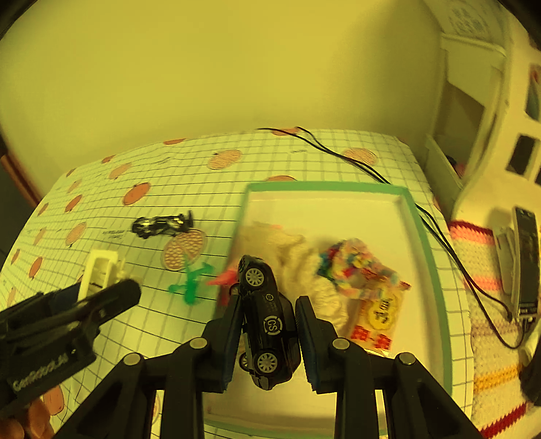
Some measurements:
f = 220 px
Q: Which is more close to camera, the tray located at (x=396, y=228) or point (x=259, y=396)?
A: Point (x=259, y=396) is closest.
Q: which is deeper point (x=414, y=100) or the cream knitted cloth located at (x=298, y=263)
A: Point (x=414, y=100) is further away.
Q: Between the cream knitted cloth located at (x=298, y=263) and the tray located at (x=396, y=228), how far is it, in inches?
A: approx 6.6in
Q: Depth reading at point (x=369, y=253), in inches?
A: It's 7.8in away.
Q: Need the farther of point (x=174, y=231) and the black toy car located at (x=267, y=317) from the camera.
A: Point (x=174, y=231), I'd say.
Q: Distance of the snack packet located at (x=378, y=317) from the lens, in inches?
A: Close to 6.5in.
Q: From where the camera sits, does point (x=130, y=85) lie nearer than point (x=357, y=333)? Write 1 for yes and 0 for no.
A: 0
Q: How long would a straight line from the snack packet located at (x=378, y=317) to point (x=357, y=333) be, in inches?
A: It's about 1.0in.
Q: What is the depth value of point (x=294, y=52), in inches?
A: Estimated at 14.7in.
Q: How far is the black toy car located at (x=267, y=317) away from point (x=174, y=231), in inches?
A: Straight line: 8.8in.
